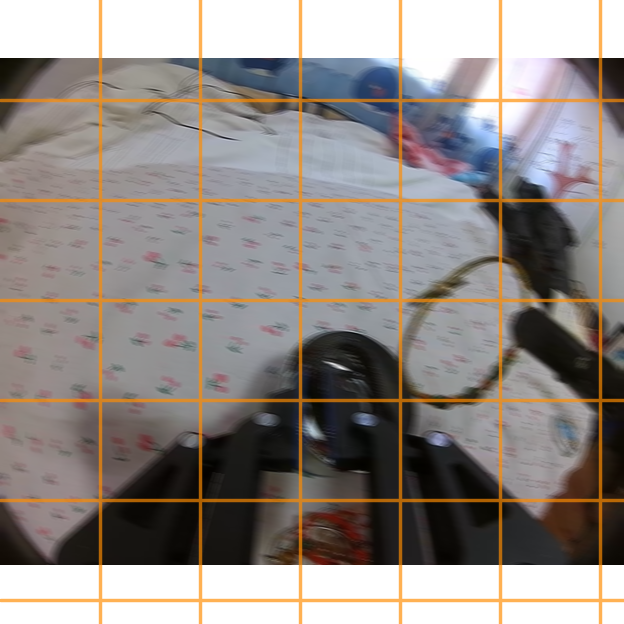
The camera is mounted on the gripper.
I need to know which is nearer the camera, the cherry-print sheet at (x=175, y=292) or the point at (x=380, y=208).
The cherry-print sheet at (x=175, y=292) is nearer.
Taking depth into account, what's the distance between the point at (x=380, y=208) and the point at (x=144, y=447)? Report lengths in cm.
Best guess: 47.2 centimetres.
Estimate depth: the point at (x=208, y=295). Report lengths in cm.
That's 19.2 centimetres.
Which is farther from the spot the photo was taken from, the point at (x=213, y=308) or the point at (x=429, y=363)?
That's the point at (x=429, y=363).
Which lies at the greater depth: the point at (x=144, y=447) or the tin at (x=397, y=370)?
The tin at (x=397, y=370) is the more distant one.
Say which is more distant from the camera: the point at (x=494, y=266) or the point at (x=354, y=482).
I think the point at (x=494, y=266).
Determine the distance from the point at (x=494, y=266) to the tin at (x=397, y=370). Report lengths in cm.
I'd say 57.1 centimetres.
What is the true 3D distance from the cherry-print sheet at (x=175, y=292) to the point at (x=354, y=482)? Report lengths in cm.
I'd say 20.8 centimetres.
